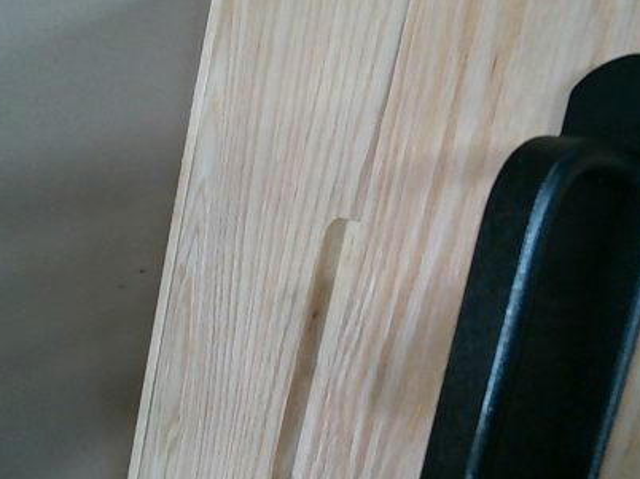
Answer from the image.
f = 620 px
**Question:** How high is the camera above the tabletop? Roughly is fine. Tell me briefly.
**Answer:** The lens's height over the tabletop is 33 cm.

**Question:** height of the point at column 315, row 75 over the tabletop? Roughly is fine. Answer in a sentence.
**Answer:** Relative to the tabletop, the height of the point at column 315, row 75 is 12 cm.

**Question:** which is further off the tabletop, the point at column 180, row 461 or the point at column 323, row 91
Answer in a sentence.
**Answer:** The one that's higher is the point at column 323, row 91.

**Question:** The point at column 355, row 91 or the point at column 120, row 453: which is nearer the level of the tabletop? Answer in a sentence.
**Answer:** The one that's lower is the point at column 120, row 453.

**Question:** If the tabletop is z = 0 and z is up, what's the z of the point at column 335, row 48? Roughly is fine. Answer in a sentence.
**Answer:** The point at column 335, row 48 is 13 cm above the tabletop.

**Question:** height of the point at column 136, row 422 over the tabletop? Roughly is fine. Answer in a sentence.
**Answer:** Measured up from the tabletop, the point at column 136, row 422 is at 0 cm.

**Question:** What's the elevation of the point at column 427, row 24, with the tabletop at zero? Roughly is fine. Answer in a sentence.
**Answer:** Relative to the tabletop, the height of the point at column 427, row 24 is 18 cm.

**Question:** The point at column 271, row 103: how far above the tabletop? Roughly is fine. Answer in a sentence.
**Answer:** Measured up from the tabletop, the point at column 271, row 103 is at 10 cm.

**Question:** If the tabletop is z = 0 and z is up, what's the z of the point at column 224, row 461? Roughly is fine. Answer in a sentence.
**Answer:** Relative to the tabletop, the height of the point at column 224, row 461 is 11 cm.

